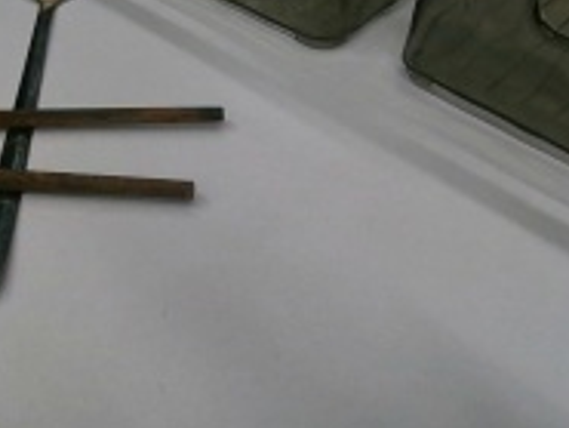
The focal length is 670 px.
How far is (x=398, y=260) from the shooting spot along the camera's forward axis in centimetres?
17.3

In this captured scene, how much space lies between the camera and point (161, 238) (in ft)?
0.567

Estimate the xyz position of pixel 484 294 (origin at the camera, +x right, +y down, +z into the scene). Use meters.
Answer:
(0.047, 0.020, 0.168)

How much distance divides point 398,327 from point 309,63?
10.3cm

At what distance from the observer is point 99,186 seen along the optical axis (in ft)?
0.596

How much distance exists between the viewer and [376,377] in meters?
0.150

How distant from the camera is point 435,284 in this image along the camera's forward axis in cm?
16.9

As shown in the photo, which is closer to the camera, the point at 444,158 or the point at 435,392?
the point at 435,392

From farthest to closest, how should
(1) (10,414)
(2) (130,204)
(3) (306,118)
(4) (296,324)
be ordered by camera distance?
(3) (306,118) → (2) (130,204) → (4) (296,324) → (1) (10,414)

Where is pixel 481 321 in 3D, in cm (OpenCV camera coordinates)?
(4.5, 2.6, 16.2)

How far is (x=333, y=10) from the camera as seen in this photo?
0.740 ft

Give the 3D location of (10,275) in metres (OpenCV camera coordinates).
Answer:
(-0.069, 0.015, 0.161)

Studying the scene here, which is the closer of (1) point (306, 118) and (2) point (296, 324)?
(2) point (296, 324)

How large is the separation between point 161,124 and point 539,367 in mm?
122

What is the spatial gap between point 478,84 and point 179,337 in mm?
118

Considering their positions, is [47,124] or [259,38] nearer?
[47,124]

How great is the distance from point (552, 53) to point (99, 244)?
13.0 cm

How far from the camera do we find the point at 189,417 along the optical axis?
0.458 ft

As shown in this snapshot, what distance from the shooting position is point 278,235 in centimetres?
17.6

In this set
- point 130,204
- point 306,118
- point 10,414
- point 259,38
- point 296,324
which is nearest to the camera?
point 10,414

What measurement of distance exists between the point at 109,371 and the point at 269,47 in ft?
0.424

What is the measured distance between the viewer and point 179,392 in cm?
14.3

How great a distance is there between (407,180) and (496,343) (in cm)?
5.4
